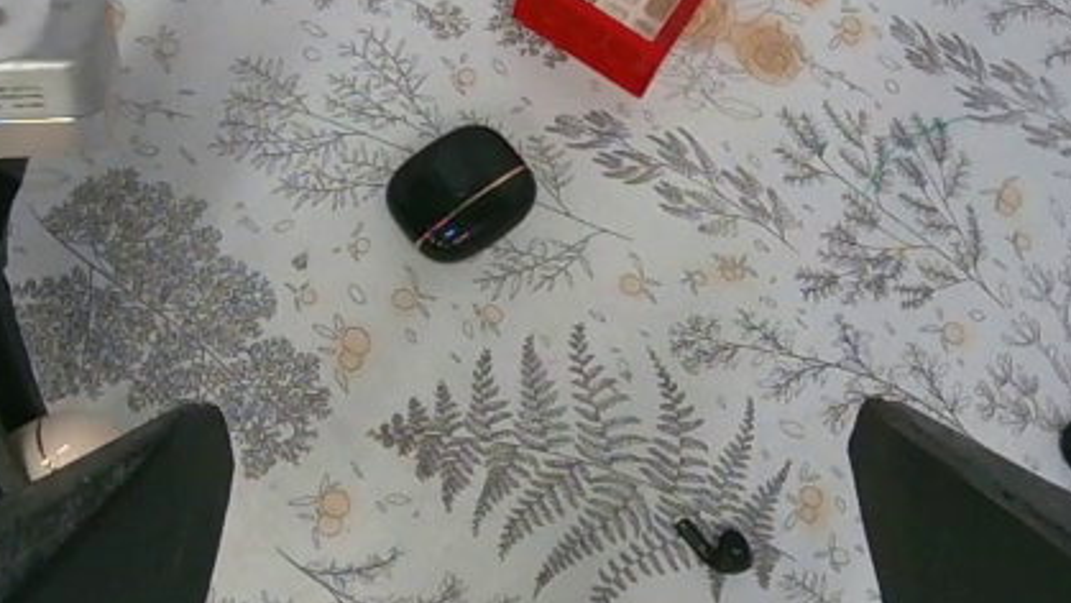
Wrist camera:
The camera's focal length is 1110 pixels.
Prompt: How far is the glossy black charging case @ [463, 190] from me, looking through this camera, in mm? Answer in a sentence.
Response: The glossy black charging case @ [463, 190] lies at roughly 409 millimeters from the camera.

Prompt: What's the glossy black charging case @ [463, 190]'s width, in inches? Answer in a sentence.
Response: The breadth of the glossy black charging case @ [463, 190] is about 2 inches.

